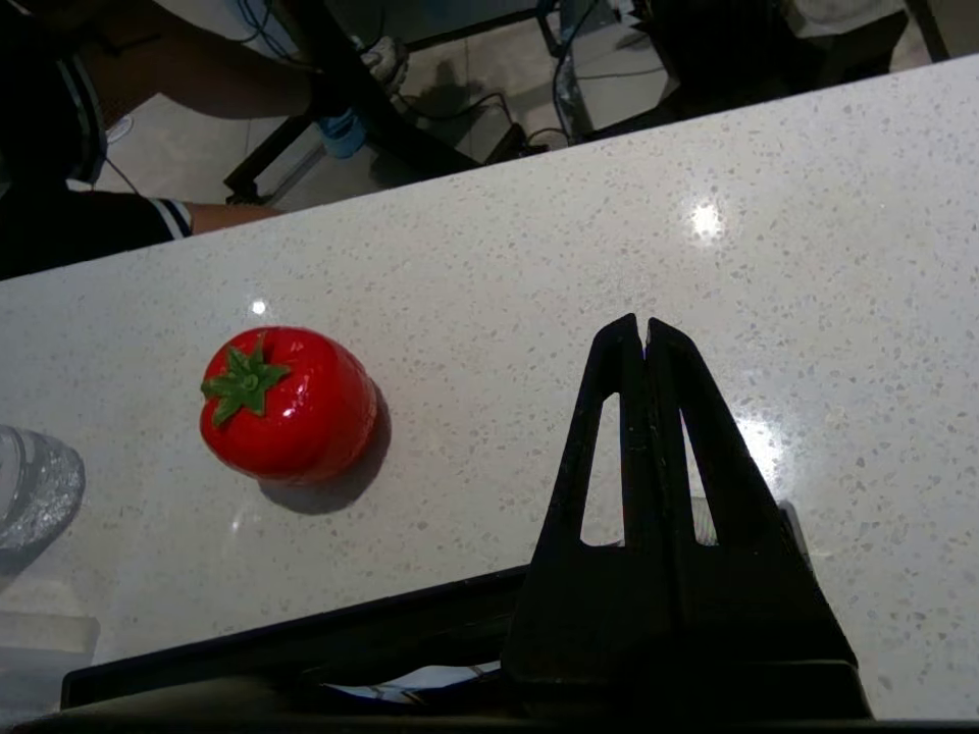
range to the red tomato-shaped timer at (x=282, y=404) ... 29 cm
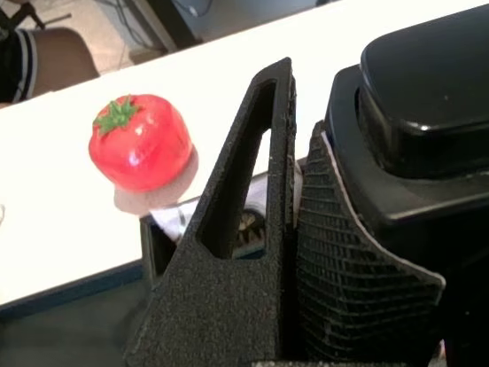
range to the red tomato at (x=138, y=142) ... 43 cm
